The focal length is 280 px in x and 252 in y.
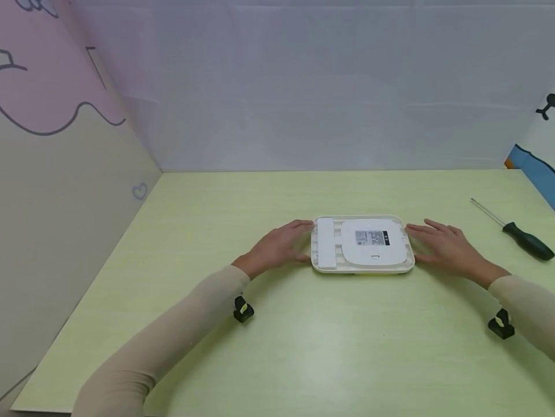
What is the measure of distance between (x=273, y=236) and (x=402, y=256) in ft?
0.820

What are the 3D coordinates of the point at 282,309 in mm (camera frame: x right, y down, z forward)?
(10, 195, 481)

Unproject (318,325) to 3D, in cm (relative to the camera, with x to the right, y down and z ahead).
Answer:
(6.9, 21.5, 45.3)

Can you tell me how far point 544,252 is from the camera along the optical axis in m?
0.472

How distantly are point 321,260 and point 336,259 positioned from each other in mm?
29

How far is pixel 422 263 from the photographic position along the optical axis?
496mm

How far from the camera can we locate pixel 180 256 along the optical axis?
0.627 metres

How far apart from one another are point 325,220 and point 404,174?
253mm

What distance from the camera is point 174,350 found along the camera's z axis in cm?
36.9

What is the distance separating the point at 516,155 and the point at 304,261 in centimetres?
62.4

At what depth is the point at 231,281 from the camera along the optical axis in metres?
0.435

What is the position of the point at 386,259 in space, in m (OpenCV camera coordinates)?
(0.209, 0.108, 0.508)

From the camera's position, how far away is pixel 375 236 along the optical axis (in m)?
0.550

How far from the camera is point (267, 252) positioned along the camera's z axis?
48.2 centimetres

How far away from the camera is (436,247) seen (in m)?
0.468

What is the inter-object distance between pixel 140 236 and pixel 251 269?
13.10 inches

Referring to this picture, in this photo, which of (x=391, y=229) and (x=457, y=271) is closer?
(x=457, y=271)

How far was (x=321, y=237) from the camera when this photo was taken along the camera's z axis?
1.849ft

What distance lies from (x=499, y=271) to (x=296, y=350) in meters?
0.354
